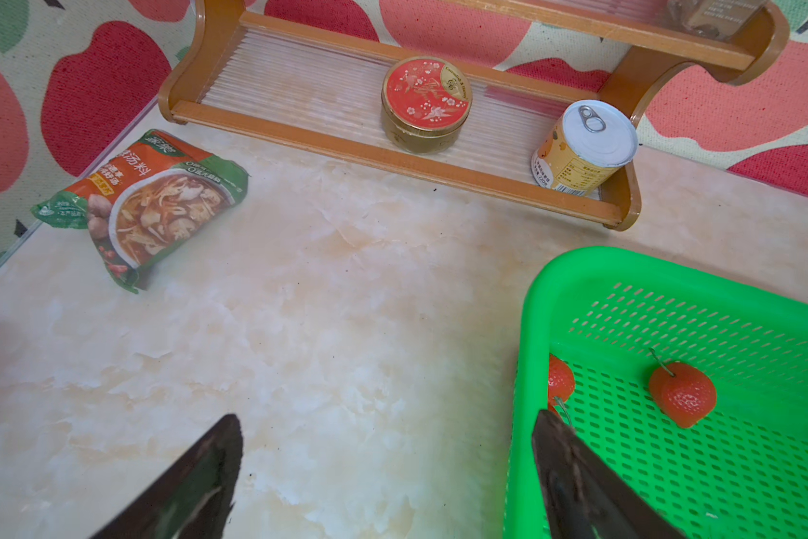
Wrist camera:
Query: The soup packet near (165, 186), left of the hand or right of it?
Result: Pretty sure it's left.
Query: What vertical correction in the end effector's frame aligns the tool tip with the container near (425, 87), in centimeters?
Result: Move the gripper 7.2 centimeters up.
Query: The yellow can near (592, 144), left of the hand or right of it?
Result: Pretty sure it's right.
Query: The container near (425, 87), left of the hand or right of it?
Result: Pretty sure it's right.
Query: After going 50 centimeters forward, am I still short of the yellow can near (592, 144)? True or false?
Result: False
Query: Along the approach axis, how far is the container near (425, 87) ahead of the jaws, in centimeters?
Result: Estimated 32.2 centimeters.
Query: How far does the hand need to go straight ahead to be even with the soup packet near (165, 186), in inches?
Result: Estimated 8.8 inches.
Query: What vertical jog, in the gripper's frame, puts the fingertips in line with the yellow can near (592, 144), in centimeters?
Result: It's 2.9 centimeters up.
